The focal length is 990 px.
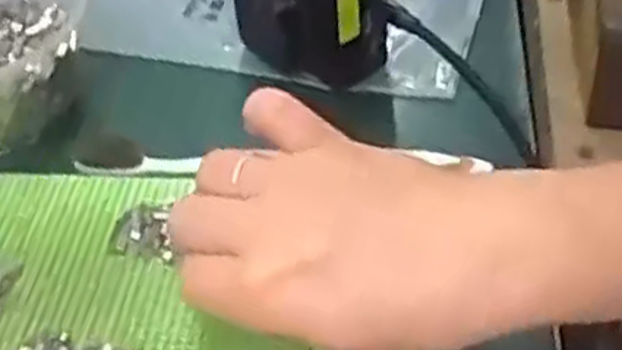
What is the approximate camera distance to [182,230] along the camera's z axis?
0.352 meters

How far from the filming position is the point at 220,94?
1.685 ft

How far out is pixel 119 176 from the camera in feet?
1.467

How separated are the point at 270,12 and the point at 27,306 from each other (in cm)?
18.6

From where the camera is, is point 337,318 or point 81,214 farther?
point 81,214

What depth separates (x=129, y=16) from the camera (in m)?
0.531

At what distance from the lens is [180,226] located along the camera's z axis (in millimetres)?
353

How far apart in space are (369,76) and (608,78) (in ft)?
0.371

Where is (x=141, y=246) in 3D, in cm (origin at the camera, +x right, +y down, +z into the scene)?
(-6.9, 2.9, 40.7)

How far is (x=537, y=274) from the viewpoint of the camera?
31.0 centimetres

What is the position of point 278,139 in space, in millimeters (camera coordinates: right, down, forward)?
(-12, -13, 355)

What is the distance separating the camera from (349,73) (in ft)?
1.601

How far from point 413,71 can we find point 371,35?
0.113 ft

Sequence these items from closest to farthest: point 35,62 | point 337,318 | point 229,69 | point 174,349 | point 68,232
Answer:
point 337,318 → point 174,349 → point 68,232 → point 35,62 → point 229,69

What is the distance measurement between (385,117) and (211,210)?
15.3cm

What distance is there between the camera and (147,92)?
517 mm

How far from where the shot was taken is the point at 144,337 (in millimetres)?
374

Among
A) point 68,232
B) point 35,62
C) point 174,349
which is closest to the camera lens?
point 174,349

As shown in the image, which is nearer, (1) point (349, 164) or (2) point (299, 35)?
(1) point (349, 164)

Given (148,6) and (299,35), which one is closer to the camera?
(299,35)

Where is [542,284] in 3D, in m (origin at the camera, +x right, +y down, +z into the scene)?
(0.072, 0.034, 0.311)

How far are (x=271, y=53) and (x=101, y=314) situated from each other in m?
0.173

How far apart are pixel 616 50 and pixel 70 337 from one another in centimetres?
25.9
